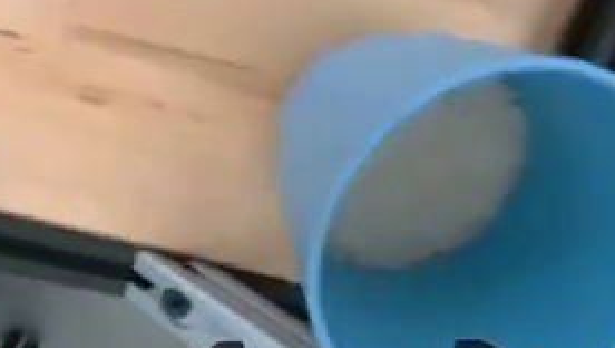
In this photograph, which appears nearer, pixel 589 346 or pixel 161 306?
pixel 589 346

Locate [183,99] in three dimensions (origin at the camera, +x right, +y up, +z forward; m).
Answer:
(-0.037, 0.022, 0.216)

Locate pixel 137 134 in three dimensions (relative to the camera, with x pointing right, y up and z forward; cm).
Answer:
(-5.1, 1.1, 21.7)

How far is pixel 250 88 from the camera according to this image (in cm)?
21.9

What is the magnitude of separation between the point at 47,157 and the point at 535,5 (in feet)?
0.509

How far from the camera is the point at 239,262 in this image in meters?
0.238

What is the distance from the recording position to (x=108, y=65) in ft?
0.682

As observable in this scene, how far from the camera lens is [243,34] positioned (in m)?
0.213

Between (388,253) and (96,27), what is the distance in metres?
0.112

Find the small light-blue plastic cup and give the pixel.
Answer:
(486, 228)

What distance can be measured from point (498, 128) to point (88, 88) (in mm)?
123

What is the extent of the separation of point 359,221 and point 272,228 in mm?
29

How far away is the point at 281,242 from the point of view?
0.784 feet

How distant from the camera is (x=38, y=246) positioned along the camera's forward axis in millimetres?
222

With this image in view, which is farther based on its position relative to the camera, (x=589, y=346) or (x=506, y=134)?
(x=506, y=134)

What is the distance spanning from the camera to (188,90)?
0.706 feet

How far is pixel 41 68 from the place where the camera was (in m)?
0.204
